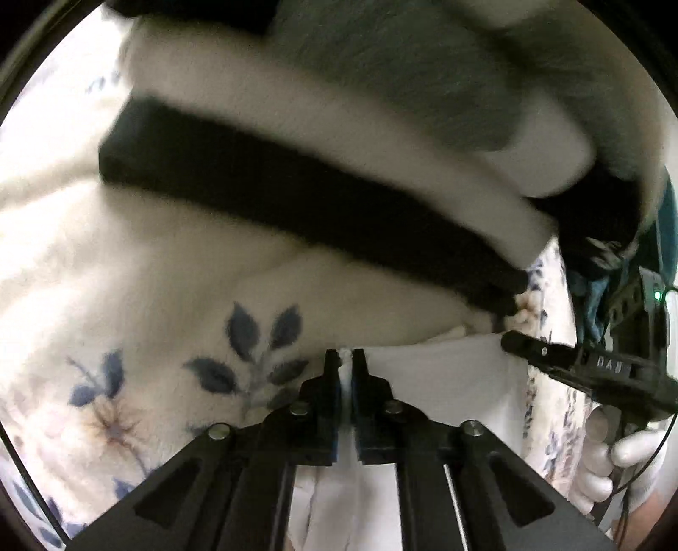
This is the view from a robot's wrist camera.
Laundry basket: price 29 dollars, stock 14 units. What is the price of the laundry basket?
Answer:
The laundry basket's price is 29 dollars.
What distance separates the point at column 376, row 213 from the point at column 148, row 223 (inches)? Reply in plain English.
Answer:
approx 4.3 inches
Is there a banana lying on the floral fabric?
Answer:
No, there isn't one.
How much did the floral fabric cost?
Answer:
The photo can't tell me that.
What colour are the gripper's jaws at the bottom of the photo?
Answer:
The gripper's jaws are black.
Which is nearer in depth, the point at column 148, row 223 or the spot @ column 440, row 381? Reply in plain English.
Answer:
Going with the point at column 148, row 223.
